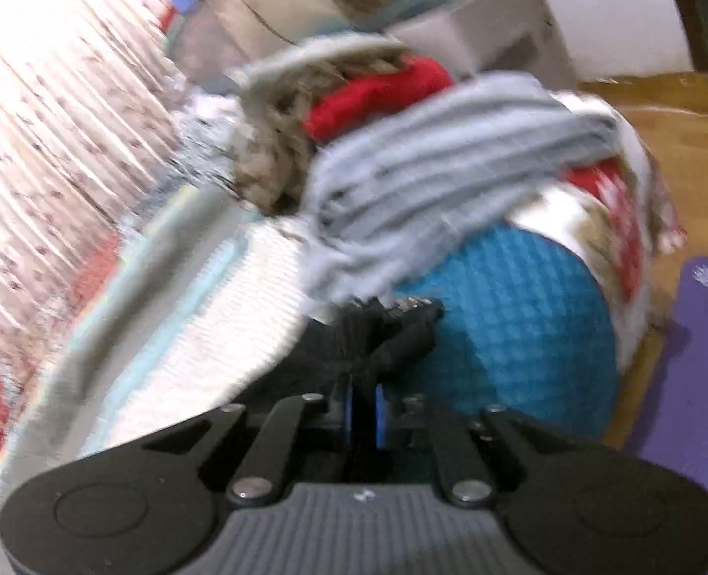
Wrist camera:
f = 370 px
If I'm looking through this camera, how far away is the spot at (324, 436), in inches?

3.4 inches

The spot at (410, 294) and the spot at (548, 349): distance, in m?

0.095 metres

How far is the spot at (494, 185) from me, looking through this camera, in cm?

23.4 centimetres

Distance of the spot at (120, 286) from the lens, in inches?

25.3 inches

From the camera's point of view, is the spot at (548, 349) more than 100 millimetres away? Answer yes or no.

Yes

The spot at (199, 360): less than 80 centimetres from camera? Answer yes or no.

Yes

